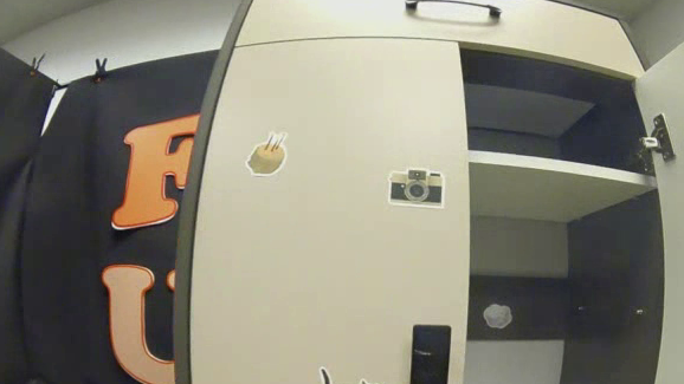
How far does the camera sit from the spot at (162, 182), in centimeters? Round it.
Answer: It's roughly 87 cm from the lens.
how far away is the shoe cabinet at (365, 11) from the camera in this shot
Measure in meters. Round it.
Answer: The camera is 0.44 m from the shoe cabinet at (365, 11).
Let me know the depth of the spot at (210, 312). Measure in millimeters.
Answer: Depth: 328 mm.
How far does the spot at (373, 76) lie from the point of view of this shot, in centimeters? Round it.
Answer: Approximately 40 cm.
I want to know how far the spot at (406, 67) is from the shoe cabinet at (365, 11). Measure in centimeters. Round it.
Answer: Estimated: 13 cm.
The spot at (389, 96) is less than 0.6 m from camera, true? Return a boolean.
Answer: True
